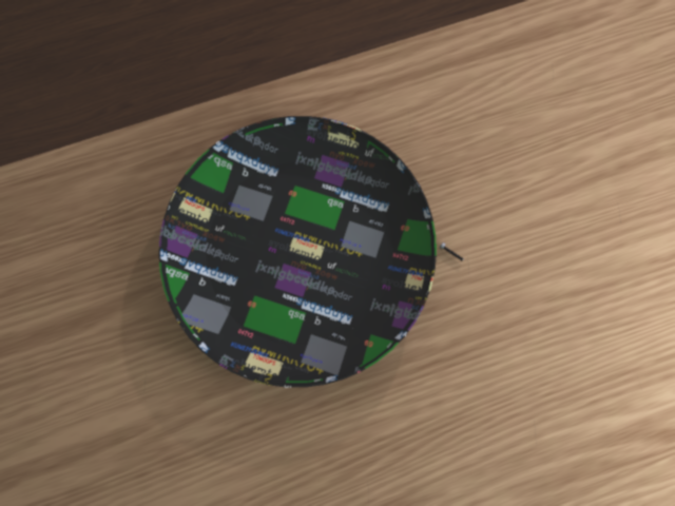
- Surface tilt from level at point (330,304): 0°
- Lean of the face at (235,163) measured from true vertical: 60°
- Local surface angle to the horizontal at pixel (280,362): 30°
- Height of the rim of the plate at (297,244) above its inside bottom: 0.027 m
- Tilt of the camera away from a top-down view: 11°
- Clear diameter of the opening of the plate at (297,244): 0.248 m
